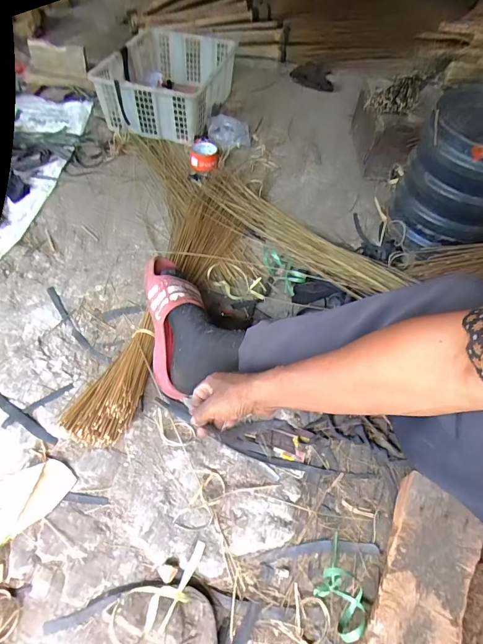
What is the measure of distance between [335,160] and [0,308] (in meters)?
0.939

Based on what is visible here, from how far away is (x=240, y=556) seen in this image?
0.542 m

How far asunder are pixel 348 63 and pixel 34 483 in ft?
5.867

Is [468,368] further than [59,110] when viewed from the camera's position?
No

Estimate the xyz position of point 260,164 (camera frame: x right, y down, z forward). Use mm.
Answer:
(52, -437, 1062)

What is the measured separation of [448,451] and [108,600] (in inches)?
18.30

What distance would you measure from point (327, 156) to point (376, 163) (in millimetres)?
147

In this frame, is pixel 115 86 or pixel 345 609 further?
pixel 115 86

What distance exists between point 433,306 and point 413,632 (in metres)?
0.395

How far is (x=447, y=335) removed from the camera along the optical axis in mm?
336

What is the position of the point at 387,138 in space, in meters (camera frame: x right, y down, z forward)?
(0.371, -0.466, 0.971)

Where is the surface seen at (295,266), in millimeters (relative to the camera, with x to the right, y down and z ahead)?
(118, -123, 847)

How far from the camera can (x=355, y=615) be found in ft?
1.645

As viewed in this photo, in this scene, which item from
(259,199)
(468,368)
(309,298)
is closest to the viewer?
(468,368)

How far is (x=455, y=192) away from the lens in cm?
74.4

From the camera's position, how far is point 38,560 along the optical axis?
0.522 m

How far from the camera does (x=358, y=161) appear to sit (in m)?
1.095

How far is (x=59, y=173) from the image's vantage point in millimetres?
991

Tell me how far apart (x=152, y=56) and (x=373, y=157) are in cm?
76.3

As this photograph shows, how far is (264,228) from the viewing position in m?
0.903

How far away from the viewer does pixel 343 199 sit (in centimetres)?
103.2

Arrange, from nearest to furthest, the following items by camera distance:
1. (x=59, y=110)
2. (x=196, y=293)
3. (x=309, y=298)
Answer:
(x=196, y=293), (x=309, y=298), (x=59, y=110)

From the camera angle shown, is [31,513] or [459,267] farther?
[459,267]
